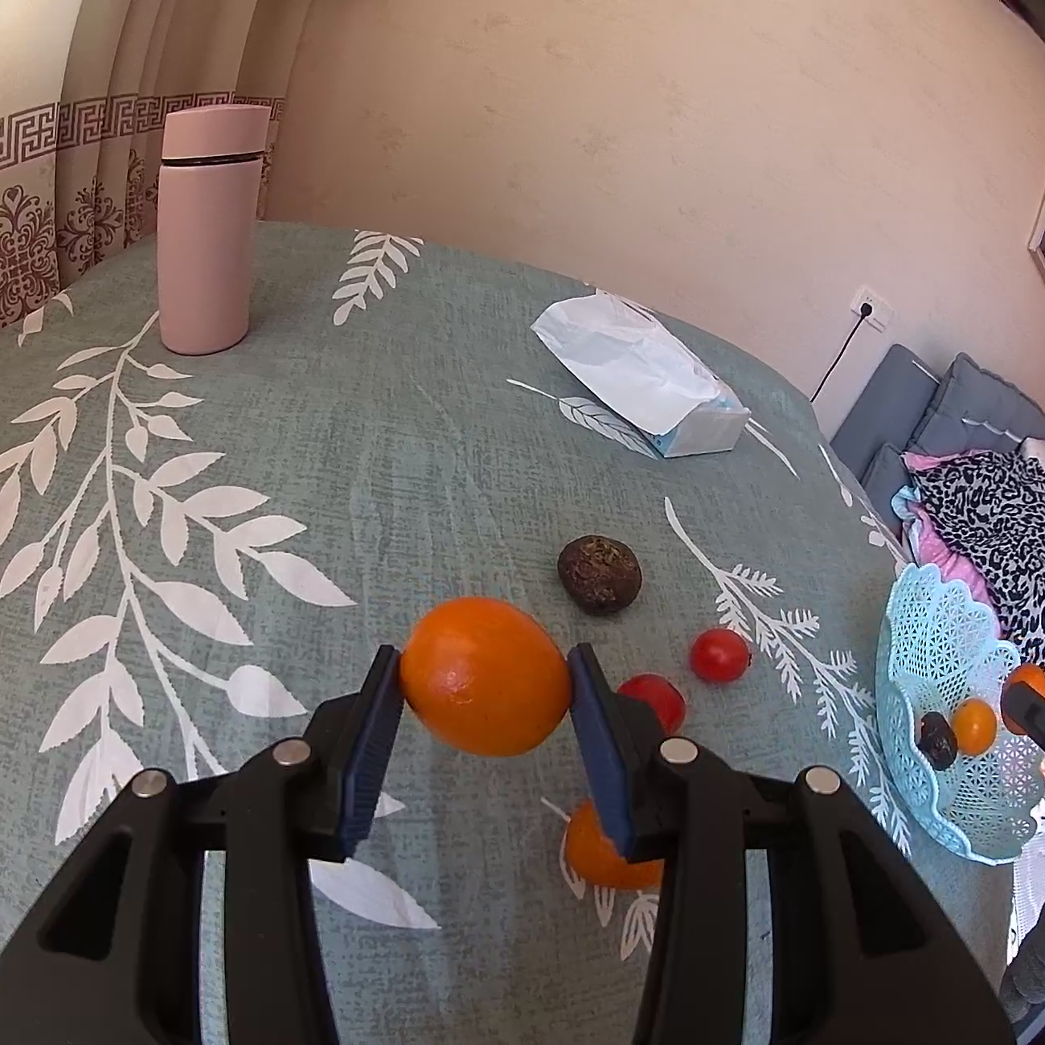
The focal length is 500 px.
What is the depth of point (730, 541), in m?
0.280
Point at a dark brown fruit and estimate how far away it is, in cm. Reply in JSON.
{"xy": [599, 575], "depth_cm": 20.9}
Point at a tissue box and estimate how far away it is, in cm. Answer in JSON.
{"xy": [642, 386], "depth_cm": 29.9}
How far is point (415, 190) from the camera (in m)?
0.815
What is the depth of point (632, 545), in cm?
25.4
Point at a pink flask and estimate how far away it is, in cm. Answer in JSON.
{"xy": [205, 234], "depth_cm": 21.4}
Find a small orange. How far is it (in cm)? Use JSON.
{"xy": [599, 852], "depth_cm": 12.1}
